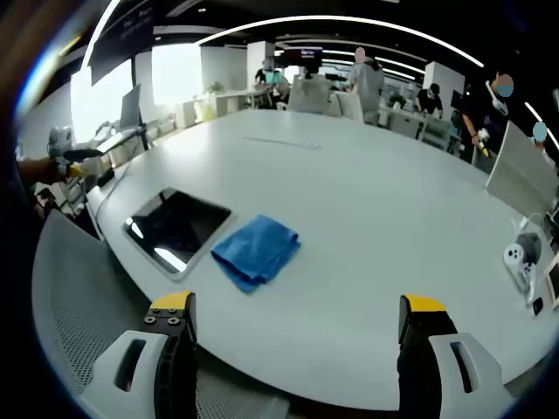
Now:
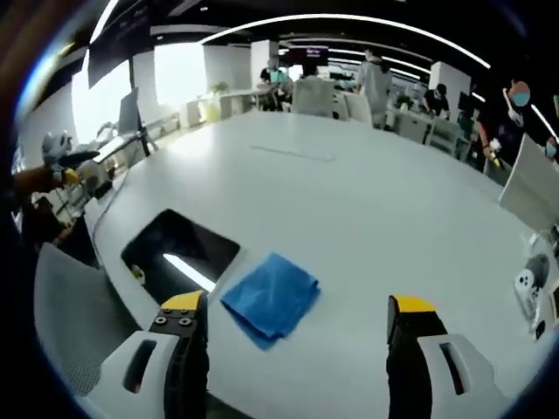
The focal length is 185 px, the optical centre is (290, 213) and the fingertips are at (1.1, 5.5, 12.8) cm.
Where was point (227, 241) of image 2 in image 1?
[218, 209]
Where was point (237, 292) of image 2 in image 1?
[226, 243]
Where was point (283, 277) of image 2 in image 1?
[267, 231]
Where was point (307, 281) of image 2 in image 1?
[287, 234]
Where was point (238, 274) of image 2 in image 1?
[228, 231]
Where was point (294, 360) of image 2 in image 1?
[275, 304]
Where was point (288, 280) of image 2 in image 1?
[271, 233]
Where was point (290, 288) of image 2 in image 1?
[272, 240]
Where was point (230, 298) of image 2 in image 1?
[219, 248]
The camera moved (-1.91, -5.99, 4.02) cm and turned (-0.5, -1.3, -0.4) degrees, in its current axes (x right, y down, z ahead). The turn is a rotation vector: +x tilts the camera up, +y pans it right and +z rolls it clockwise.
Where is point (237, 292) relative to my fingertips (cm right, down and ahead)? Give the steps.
Same point in image 1: (226, 243)
Lens distortion: too large to triangulate
Depth by eye ≈ 21.6 cm
Right of the camera ≈ -6.8 cm
Down from the camera ≈ 10.2 cm
From the fingertips = (right, down, depth) - fingertips = (-6.8, 10.2, 21.6) - (1.1, 5.5, 12.8) = (-7.9, 4.7, 8.8) cm
Between the fingers? no
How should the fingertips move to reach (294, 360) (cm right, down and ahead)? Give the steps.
Same point in image 1: (275, 304)
Lens distortion: too large to triangulate
Depth by eye ≈ 16.2 cm
Right of the camera ≈ 0.5 cm
Down from the camera ≈ 16.7 cm
From the fingertips = (right, down, depth) - fingertips = (0.5, 16.7, 16.2) - (1.1, 5.5, 12.8) = (-0.6, 11.2, 3.4) cm
Between the fingers? no
